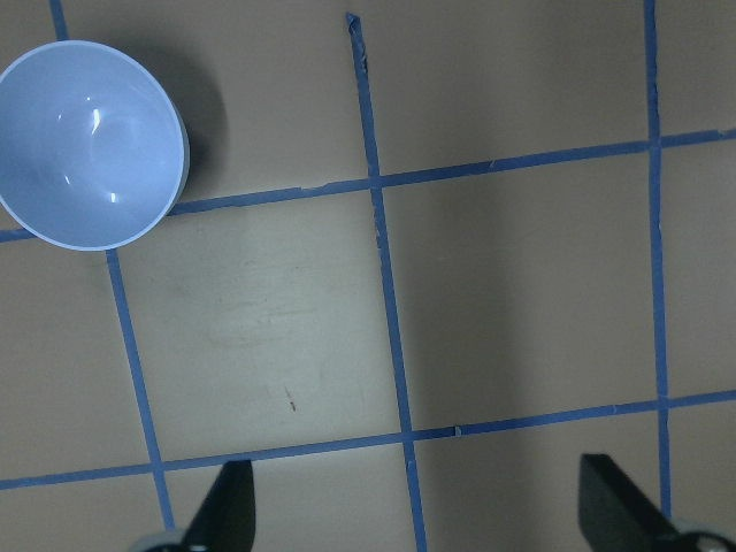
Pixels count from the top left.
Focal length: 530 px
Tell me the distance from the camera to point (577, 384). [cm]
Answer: 49.2 centimeters
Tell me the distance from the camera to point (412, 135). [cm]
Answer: 45.1 centimeters
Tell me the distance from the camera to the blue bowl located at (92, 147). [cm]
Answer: 44.3 centimeters
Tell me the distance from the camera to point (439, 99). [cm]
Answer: 44.6 centimeters
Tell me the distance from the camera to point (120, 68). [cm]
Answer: 39.4 centimeters
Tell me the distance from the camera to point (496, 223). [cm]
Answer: 46.4 centimeters
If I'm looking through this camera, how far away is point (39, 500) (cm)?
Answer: 51.2 centimeters
